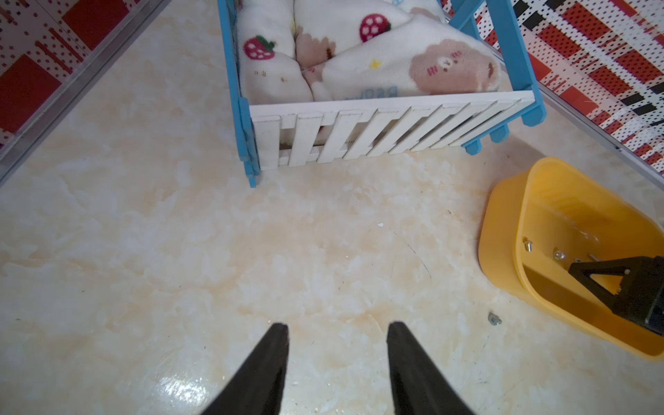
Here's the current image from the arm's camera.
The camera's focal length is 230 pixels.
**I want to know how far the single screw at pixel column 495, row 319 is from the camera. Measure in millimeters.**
294 millimeters

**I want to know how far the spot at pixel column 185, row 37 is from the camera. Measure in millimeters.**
256 millimeters

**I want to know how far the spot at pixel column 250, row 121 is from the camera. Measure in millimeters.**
157 millimeters

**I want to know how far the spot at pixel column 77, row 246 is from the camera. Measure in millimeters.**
203 millimeters

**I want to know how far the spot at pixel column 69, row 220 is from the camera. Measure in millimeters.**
204 millimeters

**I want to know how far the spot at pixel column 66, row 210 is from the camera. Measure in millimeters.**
205 millimeters

